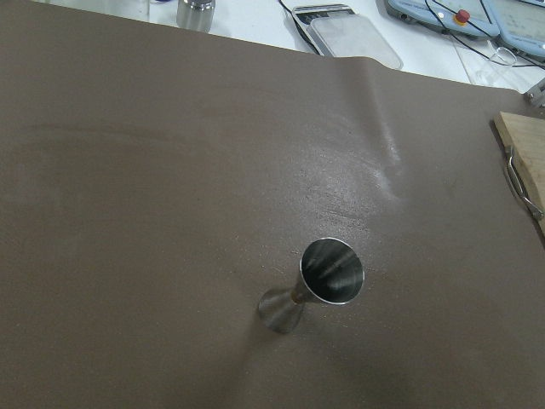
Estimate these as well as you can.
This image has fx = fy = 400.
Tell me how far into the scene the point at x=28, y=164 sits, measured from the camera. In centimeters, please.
35.4 centimeters

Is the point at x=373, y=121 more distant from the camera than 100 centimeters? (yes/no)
no

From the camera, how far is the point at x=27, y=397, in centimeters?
27.6 centimeters

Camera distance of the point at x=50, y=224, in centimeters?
33.6 centimeters

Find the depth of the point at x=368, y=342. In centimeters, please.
37.6 centimeters

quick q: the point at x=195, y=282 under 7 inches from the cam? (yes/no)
no

